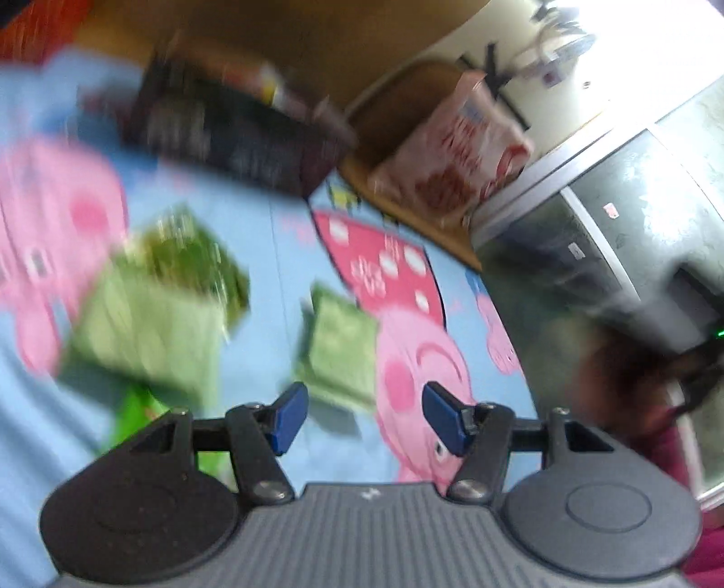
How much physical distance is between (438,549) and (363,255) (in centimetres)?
31.2

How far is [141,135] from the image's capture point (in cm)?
18.6

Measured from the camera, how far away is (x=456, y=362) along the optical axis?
360mm

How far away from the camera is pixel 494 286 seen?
67.4 cm

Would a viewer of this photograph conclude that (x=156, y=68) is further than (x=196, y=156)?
No

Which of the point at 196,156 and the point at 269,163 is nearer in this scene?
the point at 196,156

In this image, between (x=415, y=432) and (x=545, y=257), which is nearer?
(x=415, y=432)

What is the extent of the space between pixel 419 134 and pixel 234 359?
0.396m

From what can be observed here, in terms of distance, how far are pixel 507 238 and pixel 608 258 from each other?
0.744ft

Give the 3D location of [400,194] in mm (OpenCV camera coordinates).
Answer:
(46, -173, 485)

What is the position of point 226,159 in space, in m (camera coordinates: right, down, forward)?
(-0.119, -0.124, 0.240)

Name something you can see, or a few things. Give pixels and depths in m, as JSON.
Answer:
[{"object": "cartoon-printed blue sheet", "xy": [281, 253], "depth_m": 0.254}, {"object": "dark basket", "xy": [235, 140], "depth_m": 0.229}, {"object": "pink snack bag", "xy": [457, 158], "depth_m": 0.435}, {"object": "green snack packet", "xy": [337, 351], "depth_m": 0.224}]

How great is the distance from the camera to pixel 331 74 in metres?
0.366

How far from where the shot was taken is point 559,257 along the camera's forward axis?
58.4 cm

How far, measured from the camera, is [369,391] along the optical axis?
0.724 feet

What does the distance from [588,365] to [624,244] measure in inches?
9.51

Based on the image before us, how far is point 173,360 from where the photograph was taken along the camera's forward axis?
0.442 ft

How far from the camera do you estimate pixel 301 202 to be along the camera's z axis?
312mm
